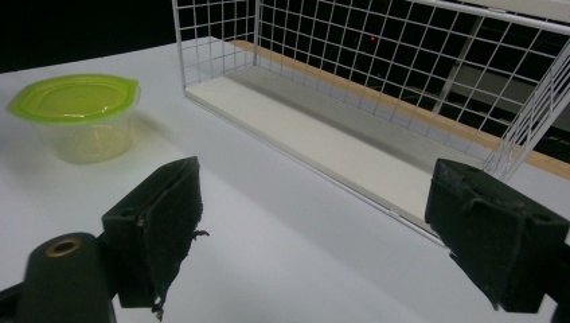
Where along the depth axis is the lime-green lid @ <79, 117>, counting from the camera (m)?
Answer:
I'd say 0.263 meters.
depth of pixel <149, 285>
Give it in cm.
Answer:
Depth: 6.8 centimeters.
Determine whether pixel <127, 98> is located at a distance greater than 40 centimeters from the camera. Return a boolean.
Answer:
False
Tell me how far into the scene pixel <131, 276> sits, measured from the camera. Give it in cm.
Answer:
Roughly 6.7 centimeters from the viewpoint.
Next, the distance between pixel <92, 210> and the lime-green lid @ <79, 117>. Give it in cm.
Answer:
Around 8.5 centimeters.
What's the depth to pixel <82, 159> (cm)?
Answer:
I'd estimate 30.2 centimeters.
